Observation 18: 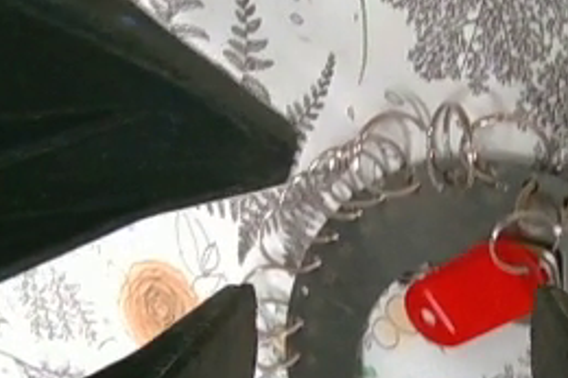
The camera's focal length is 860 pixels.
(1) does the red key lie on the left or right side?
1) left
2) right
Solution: 2
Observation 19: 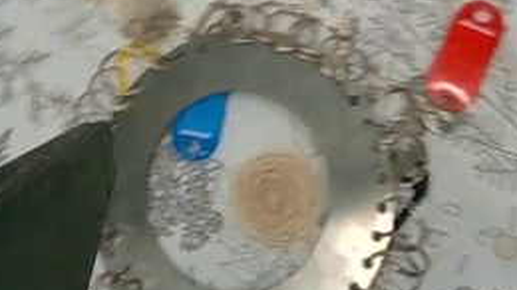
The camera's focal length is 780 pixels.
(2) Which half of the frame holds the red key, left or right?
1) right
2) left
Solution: 1
